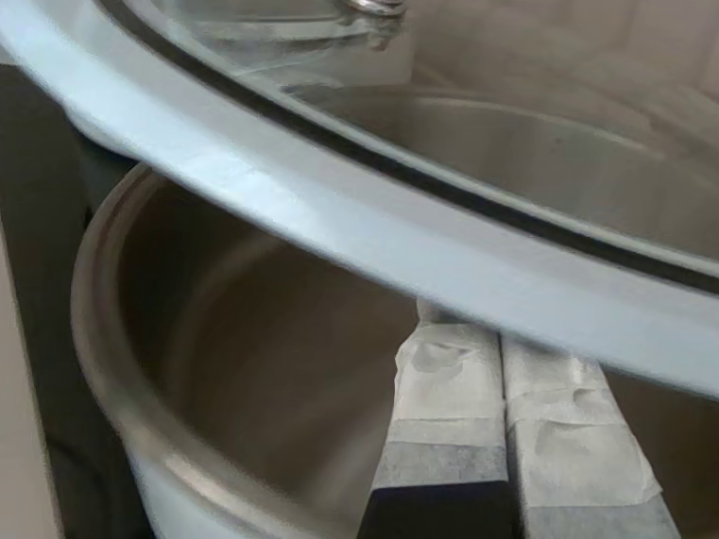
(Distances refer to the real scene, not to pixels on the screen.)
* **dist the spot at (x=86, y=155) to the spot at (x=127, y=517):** 365 mm
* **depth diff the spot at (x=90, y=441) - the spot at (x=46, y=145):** -263 mm
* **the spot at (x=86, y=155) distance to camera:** 544 mm
